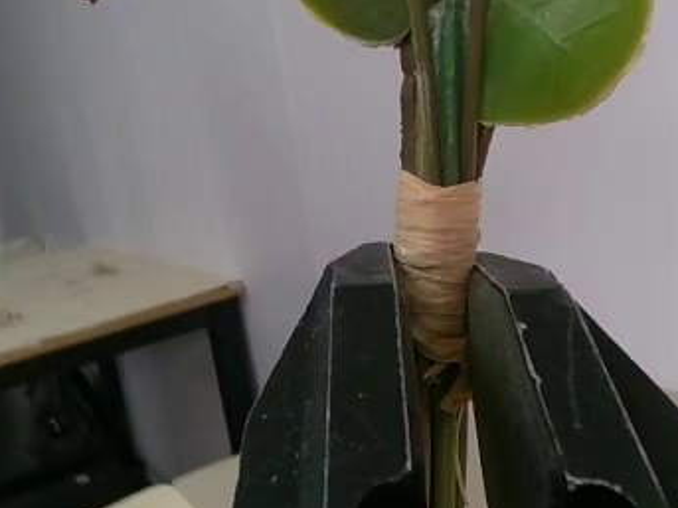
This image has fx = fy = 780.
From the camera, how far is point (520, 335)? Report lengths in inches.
2.8 in
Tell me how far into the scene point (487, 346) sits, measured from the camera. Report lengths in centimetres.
8.0 cm
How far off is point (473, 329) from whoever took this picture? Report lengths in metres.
0.087 m
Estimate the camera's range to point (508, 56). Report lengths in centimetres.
8.6 cm
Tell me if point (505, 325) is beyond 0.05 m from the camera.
yep
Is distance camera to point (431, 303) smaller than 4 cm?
nope
